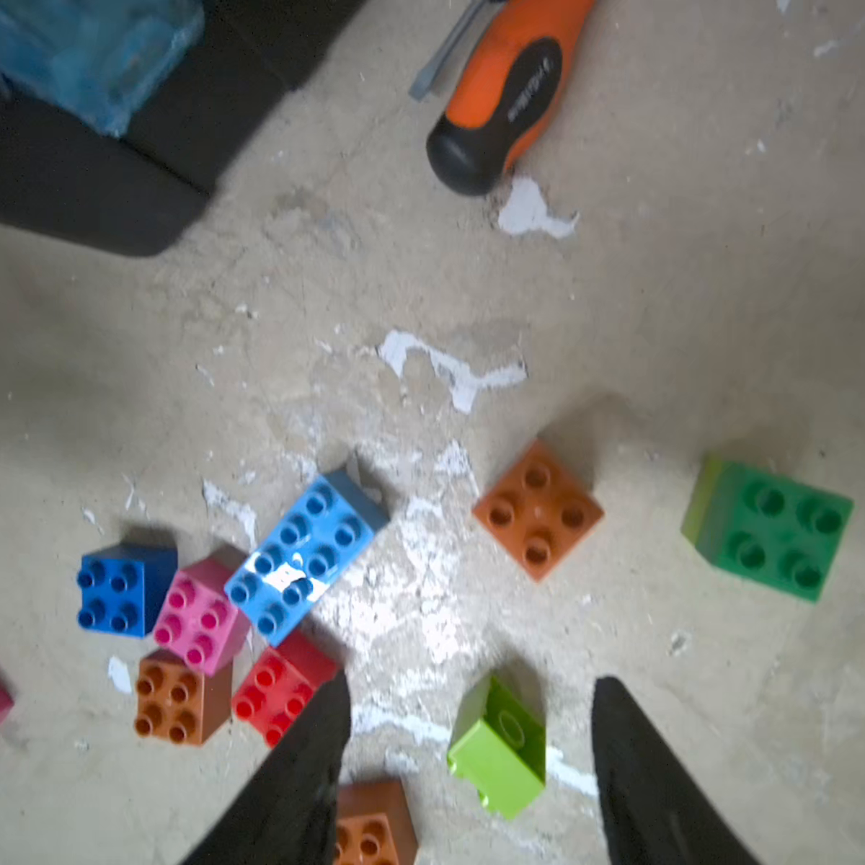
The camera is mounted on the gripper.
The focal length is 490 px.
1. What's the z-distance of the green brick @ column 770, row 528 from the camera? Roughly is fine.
~15 centimetres
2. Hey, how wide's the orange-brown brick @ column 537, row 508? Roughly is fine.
~3 centimetres
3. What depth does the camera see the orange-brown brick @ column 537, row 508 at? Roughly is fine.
~16 centimetres
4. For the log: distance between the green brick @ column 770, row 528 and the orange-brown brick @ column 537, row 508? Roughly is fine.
~7 centimetres
